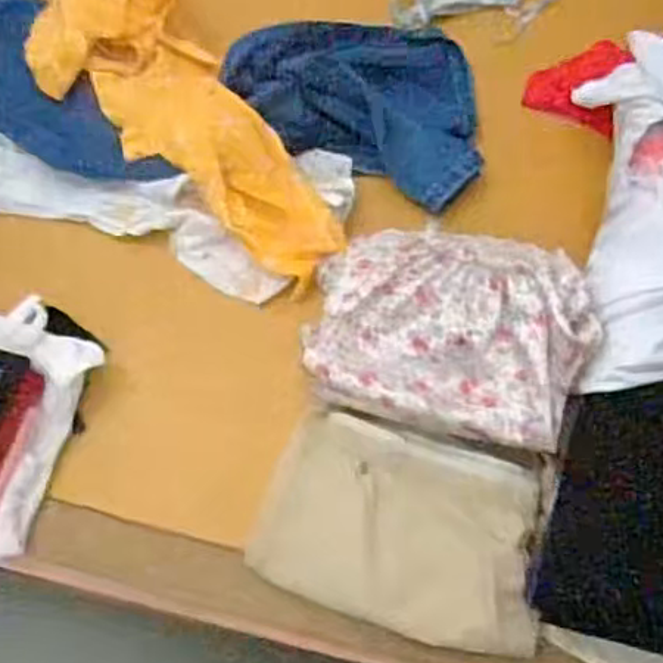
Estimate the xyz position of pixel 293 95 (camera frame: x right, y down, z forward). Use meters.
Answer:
(-0.039, -0.249, 0.930)

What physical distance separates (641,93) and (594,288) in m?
0.254

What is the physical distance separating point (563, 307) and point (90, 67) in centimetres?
57.5

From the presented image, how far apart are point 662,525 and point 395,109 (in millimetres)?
504

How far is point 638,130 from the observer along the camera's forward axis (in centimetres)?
93.7

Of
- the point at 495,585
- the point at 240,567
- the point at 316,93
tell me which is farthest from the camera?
the point at 316,93

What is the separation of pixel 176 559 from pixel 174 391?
0.182 metres

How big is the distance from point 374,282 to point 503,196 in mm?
335

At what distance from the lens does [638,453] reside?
80.4 cm

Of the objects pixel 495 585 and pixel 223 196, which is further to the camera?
pixel 223 196

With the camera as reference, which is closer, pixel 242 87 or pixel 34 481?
pixel 34 481

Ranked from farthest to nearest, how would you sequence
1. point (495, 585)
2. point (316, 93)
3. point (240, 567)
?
point (316, 93) > point (240, 567) > point (495, 585)

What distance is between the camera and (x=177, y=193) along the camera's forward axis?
92.7cm

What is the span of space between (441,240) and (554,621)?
0.365m

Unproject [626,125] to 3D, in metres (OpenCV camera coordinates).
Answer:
(0.320, -0.221, 0.949)

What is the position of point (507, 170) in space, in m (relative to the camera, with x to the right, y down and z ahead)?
(0.219, -0.199, 1.085)

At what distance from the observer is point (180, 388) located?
938 millimetres

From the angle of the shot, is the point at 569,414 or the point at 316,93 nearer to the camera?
the point at 569,414

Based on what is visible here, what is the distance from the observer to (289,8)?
1579 millimetres

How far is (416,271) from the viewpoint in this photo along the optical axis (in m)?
0.827

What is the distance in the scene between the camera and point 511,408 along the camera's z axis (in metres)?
0.796

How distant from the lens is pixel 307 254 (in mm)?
916

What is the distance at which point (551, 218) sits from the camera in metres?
1.068
